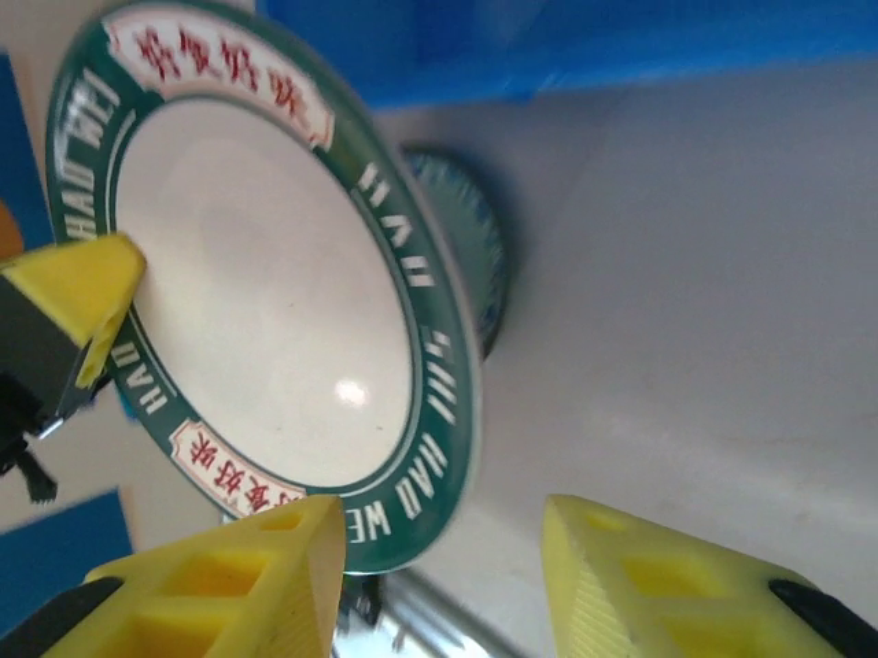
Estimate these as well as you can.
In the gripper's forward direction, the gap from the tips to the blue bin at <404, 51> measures 28 cm.
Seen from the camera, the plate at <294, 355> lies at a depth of 17 cm.
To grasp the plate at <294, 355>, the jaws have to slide left.
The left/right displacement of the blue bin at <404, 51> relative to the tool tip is 2 cm left.
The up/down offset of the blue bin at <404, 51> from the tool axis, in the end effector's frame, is 8 cm up.
